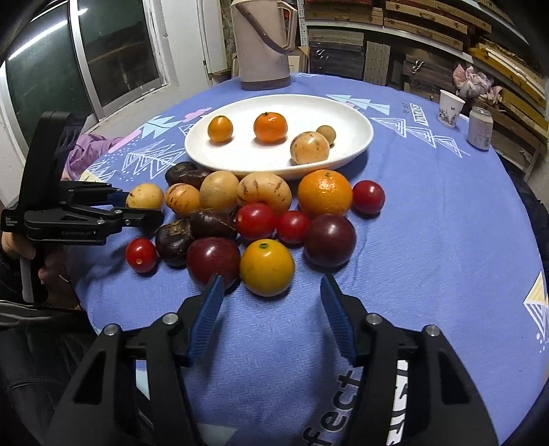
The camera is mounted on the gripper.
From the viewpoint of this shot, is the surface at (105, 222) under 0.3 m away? Yes.
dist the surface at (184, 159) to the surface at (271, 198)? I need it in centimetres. Approximately 19.5 cm.
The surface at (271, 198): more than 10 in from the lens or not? No.
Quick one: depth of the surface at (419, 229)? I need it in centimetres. Approximately 16.8 cm.
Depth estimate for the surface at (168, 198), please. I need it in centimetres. Approximately 17.8 cm.
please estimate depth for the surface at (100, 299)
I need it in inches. Approximately 5.6 in.
